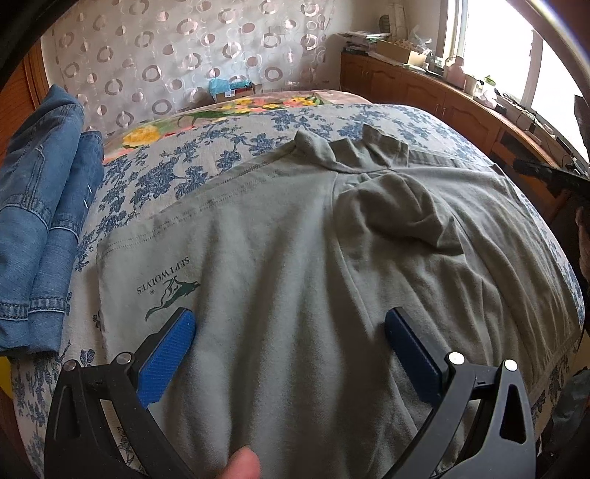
Find out if the grey pants @ 295,240 is farther than 200 millimetres from the camera
Nope.
What's the z-distance of the wooden cabinet @ 423,96 from the camera, in mm? Number only.
988
what is distance of the blue-flowered sheet @ 229,147 to the camera
Report lengths in mm. Number only.
211
how far away is the spot at pixel 176,81 from the camera in this shot
Report lengths in mm. Number only.
1194
please estimate depth for the spot at pixel 96,214
Report lengths in mm. Number only.
162
Based on this photo, what's the distance between the blue-flowered sheet @ 229,147 and the wooden cabinet @ 423,96, in mm? Number only.
1448
What is the depth value of the spot at pixel 147,118, in mm? Number only.
1305
Where along the depth axis is the spot at pixel 311,226, counting from the camera, in mm? Number only.
145
